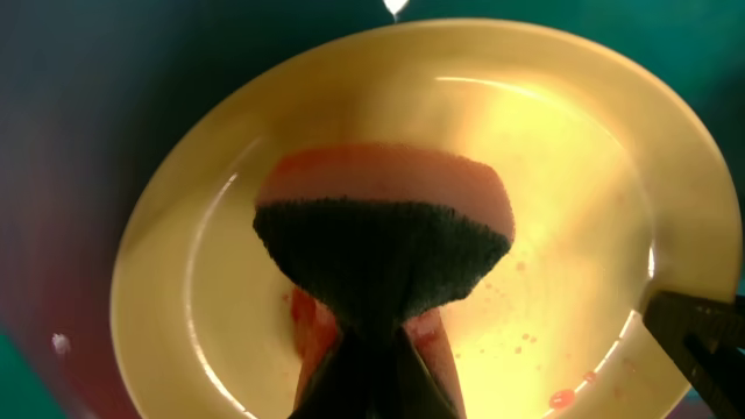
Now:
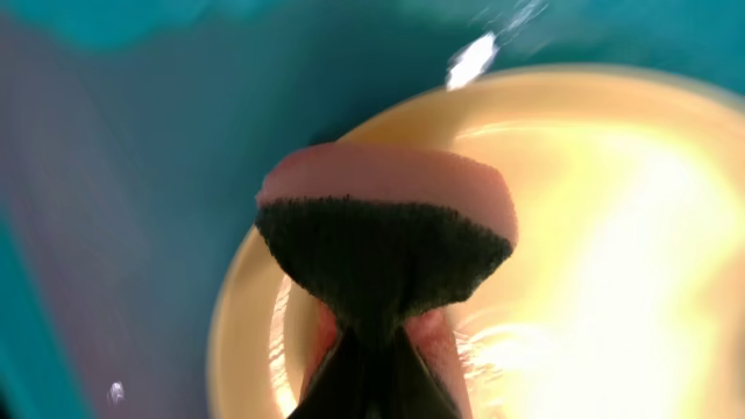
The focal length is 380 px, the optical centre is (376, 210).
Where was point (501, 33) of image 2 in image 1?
out of view
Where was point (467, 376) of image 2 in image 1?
hidden
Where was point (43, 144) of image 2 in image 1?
out of view
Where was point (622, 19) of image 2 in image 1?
out of view
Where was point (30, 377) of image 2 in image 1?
out of view
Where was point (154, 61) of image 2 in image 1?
out of view
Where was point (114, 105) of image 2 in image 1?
out of view
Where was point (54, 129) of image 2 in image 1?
out of view
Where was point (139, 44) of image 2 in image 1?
out of view
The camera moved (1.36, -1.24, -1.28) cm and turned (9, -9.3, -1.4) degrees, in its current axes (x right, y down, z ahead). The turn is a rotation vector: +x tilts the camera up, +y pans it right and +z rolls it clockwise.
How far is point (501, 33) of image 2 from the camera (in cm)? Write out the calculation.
Same point in image 1: out of view, so can't triangulate
Depth ≈ 10.7 cm
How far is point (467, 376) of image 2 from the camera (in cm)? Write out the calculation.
Same point in image 1: hidden, so can't triangulate
Depth ≈ 13.2 cm
